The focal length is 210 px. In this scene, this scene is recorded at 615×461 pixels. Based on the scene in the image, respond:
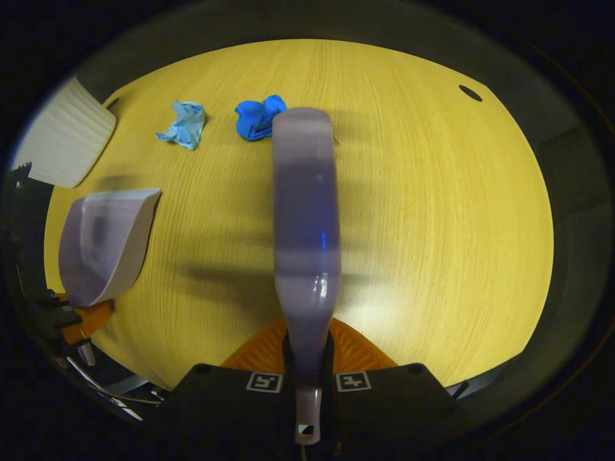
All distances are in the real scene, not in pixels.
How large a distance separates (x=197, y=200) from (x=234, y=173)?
0.151 ft

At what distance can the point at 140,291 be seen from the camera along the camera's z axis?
0.525 feet

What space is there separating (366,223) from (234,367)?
0.149 meters

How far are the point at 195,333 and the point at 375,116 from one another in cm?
31.3

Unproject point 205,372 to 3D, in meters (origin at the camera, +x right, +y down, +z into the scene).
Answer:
(-0.045, 0.071, 0.061)

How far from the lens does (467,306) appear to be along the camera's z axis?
0.150 m

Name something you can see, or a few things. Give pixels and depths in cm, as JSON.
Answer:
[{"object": "dark blue wad", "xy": [254, 119], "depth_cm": 15.5}, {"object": "light blue scrap", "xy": [182, 125], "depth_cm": 15.8}]

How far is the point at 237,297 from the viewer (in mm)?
160

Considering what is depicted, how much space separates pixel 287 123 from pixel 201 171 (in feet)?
0.380

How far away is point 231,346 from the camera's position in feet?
0.499

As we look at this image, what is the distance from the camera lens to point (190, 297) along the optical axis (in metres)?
0.160

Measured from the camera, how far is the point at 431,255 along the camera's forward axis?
0.159 m

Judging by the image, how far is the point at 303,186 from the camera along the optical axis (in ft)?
0.335

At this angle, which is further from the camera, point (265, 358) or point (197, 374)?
point (265, 358)

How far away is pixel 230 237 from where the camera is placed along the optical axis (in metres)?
0.167

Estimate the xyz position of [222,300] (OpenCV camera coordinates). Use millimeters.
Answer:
(-74, 69, 159)

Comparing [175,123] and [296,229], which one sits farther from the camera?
[175,123]

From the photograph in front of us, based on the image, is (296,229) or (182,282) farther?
(182,282)
